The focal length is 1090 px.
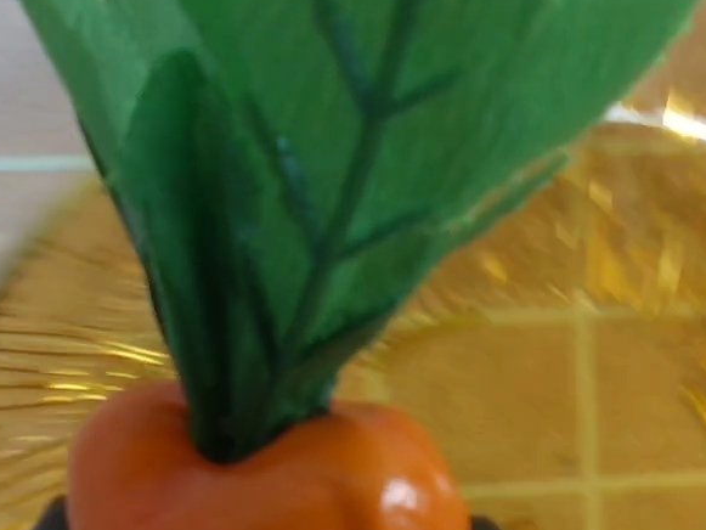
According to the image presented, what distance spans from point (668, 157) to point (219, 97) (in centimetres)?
19.0

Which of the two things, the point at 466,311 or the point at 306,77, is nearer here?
the point at 306,77

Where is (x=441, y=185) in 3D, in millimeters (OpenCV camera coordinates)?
(7, -6, 86)

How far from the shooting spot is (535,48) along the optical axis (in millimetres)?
86

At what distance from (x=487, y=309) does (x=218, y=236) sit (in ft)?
0.572

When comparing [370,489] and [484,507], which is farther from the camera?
[484,507]

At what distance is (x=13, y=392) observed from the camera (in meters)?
0.232

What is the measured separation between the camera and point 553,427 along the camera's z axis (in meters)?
0.251

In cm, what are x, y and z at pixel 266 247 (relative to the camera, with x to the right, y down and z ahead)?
(-0.7, -0.1, 8.4)

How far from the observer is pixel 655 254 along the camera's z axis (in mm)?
258

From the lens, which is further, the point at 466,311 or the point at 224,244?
the point at 466,311

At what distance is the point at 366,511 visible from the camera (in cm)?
8.5

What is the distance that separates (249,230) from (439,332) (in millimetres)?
169

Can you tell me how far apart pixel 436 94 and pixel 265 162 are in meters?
0.014

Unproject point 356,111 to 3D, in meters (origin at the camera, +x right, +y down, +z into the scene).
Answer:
(0.000, -0.011, 0.082)

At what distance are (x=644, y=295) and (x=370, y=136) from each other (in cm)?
18.9

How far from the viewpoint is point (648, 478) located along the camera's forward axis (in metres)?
0.253

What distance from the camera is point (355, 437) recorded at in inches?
3.54

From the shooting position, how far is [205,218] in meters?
0.083

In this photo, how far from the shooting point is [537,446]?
0.817 feet
